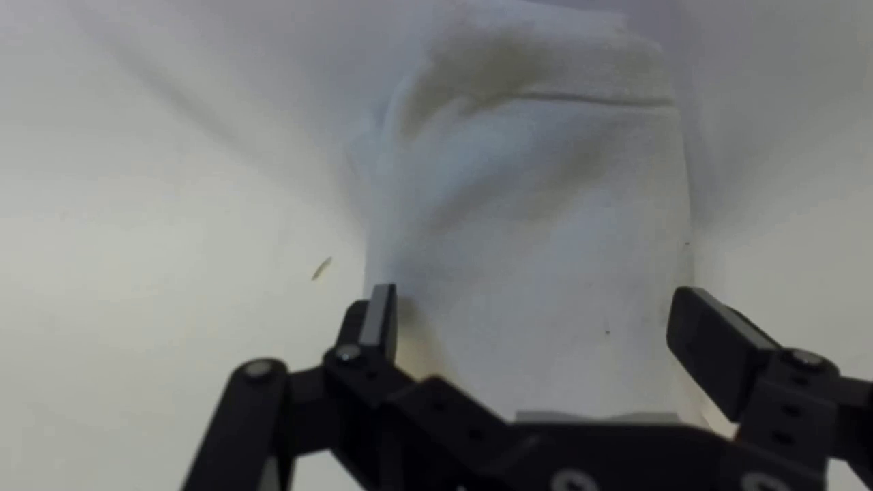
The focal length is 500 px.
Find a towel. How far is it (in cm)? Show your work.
Position in the image: (516, 152)
Edge pixels: (366, 213), (688, 204)
Size in pixels = sqrt((688 - 366)^2 + (213 - 204)^2) = 322 px
Physical size ≈ 11.4 cm
Depth = focal length * physical size / size in pixels = 500 * 11.4 / 322 = 17.7 cm
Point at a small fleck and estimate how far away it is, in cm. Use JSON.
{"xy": [325, 263], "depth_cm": 20.4}
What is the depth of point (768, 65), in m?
0.175
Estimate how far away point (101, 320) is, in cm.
21.3
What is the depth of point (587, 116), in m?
0.167
